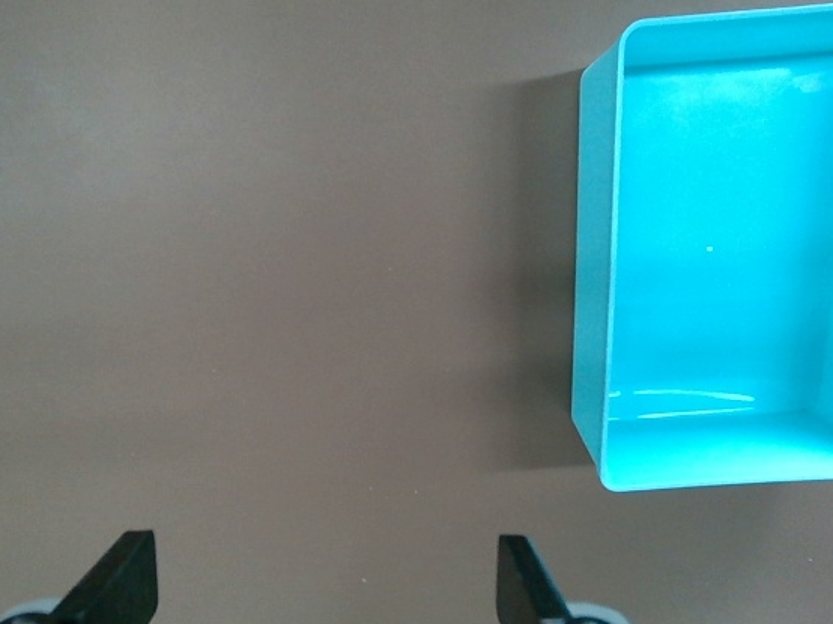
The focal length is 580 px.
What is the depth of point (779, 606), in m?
0.579
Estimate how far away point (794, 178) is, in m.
0.465
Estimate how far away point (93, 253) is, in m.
0.492
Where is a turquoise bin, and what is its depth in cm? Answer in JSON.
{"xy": [713, 292], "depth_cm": 49.1}
